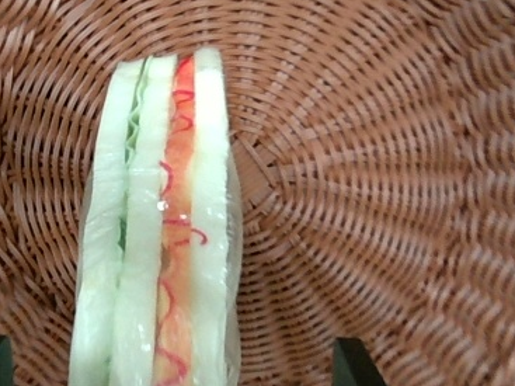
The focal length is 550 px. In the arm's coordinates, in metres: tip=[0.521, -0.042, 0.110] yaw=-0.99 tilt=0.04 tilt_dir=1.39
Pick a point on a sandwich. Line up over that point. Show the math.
Sandwich: pixel (157, 275)
Where the gripper would land: (176, 345)
Error right in the picture ≈ -0.006 m
Error up in the picture ≈ 0.020 m
Picture right, in the arm's axes = (cos(yaw), sin(yaw)) = (cos(-0.99), sin(-0.99)) = (0.549, -0.836)
Picture up, in the arm's axes = (-sin(yaw), cos(yaw)) = (0.836, 0.549)
Move = error right × picture right + error up × picture up = -0.006 × (0.549, -0.836) + 0.020 × (0.836, 0.549) = (0.013, 0.016) m
Target = tip + move = (0.521, -0.042) + (0.013, 0.016) = (0.534, -0.026) m
Length of the move = √(0.013² + 0.016²) = 0.021 m
Lined up already (within 0.02 m)? 0.021 ≥ 0.02, so no
